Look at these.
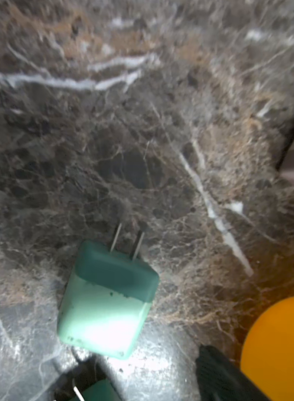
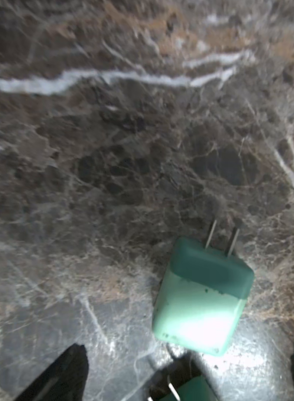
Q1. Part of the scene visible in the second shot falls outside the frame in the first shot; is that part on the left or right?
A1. left

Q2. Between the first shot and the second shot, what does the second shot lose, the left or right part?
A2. right

